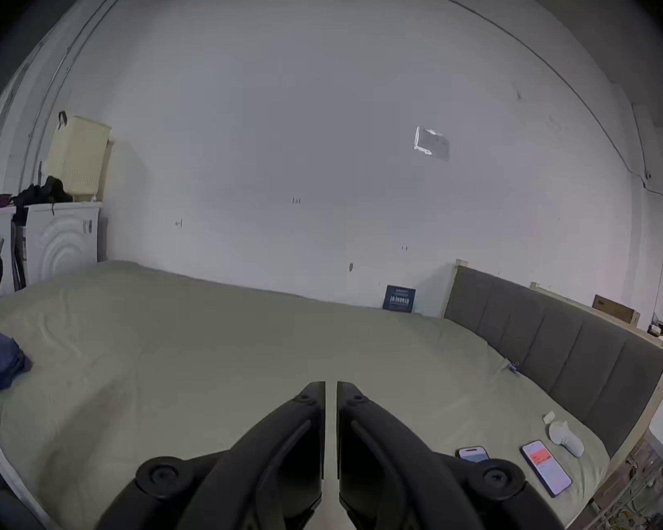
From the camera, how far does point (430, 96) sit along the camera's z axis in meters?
1.087

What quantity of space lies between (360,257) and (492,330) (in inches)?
29.02

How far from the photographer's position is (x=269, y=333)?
0.682m

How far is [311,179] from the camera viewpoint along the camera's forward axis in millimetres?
1129

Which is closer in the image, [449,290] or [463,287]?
[463,287]

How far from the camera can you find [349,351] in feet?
2.186

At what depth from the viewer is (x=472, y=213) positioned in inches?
48.23

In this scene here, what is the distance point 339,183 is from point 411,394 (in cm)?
99.8

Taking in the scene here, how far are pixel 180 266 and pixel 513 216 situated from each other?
212.6 cm

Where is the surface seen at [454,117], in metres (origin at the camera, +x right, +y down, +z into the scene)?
(0.745, -0.924, 1.119)

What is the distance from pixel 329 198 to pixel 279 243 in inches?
13.41

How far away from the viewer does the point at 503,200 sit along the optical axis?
1228mm

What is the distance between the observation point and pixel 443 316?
1199 millimetres

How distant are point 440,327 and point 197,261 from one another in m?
1.291

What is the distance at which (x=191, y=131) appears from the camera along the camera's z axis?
3.342ft

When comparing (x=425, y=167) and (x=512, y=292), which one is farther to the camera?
(x=425, y=167)

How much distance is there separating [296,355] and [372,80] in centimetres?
142.4

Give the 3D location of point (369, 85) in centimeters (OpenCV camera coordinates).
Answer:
(21.1, -102.9, 105.6)

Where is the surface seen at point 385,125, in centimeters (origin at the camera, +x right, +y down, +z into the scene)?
(29.2, -77.2, 110.7)

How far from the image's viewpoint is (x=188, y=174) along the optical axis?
1.061 meters

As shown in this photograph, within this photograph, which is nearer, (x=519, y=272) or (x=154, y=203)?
(x=154, y=203)

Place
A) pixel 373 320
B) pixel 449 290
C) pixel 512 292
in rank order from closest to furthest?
pixel 512 292 < pixel 373 320 < pixel 449 290

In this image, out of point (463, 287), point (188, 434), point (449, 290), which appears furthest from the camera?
point (449, 290)
